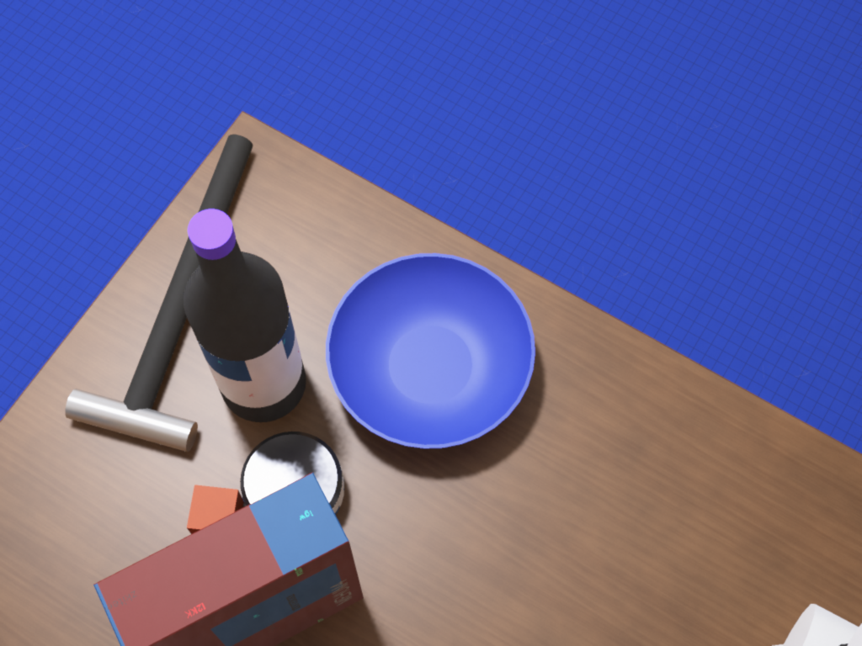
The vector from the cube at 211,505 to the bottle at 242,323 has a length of 196 millimeters.
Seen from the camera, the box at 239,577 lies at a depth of 911 millimeters.
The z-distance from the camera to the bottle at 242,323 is 982 millimeters.
